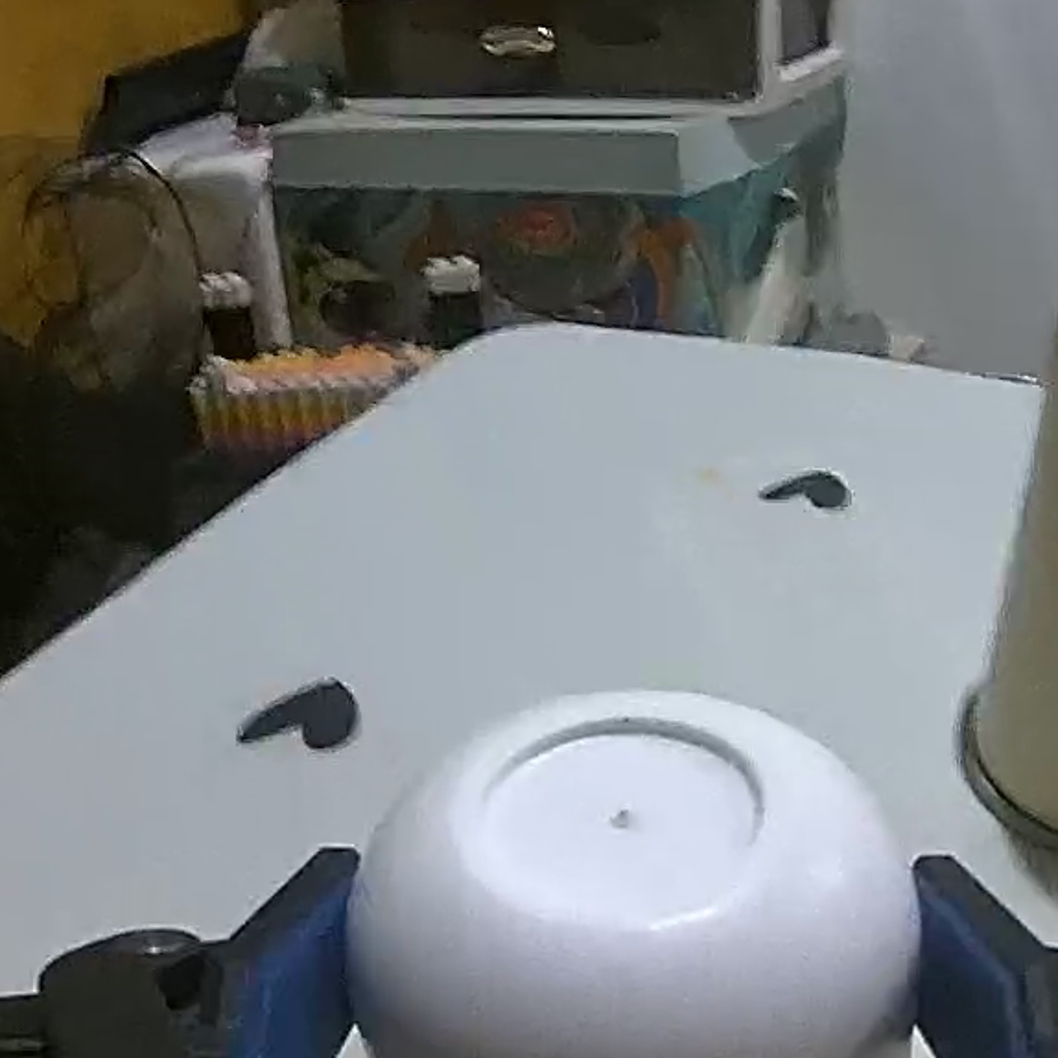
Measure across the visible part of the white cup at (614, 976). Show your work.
Actual span ≈ 5.0 cm
Edge pixels: (352, 976), (913, 976)
Span in pixels = 913 − 352 = 561 px
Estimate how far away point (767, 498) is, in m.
0.405
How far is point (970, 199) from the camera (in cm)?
102.9
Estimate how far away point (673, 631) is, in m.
0.348
